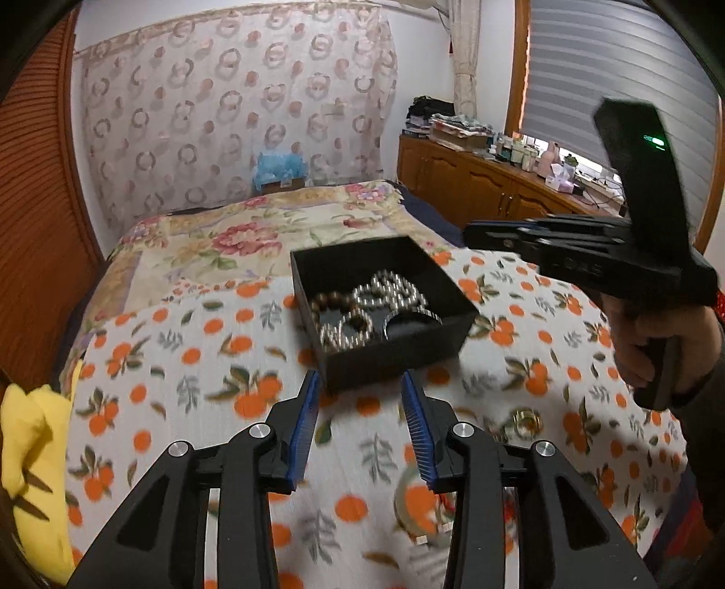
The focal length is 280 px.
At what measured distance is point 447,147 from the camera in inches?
61.79

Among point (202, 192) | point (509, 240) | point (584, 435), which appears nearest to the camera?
point (509, 240)

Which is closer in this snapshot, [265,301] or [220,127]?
[265,301]

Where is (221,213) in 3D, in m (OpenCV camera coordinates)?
(-0.654, -0.440, 1.125)

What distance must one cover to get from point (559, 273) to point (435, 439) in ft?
0.360

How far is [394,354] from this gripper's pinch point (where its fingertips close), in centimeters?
7.4

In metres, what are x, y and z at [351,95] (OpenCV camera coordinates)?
(-0.078, -1.527, 1.579)

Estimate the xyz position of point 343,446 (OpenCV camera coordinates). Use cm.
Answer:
(-1.3, 9.8, 18.1)

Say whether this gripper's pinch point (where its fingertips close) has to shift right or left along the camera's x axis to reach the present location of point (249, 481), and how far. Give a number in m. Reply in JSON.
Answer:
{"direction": "left", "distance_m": 0.027}

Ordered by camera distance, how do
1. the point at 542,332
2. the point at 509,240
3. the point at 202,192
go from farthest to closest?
the point at 202,192 → the point at 542,332 → the point at 509,240

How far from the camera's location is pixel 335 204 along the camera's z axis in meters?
1.221

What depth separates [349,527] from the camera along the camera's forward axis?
13.7 cm

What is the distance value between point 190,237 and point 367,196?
854 millimetres

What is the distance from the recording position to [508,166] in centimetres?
134.9

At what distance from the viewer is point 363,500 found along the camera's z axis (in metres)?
0.152

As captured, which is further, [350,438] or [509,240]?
[350,438]

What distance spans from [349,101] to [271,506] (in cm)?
218.4

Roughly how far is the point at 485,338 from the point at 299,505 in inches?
8.98

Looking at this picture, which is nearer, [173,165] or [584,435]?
[584,435]

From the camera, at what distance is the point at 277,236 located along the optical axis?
98.3 cm

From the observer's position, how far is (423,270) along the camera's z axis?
27.6 cm

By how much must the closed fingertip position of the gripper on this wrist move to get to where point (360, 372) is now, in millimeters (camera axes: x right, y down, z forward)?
(-1, 12, 71)

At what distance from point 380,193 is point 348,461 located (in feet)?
4.439

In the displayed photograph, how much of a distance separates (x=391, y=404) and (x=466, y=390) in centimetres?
6.8

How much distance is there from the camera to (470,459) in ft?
0.197

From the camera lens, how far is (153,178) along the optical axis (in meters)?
1.358

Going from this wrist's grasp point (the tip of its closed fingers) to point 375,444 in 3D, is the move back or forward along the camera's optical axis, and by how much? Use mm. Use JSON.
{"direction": "forward", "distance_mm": 53}
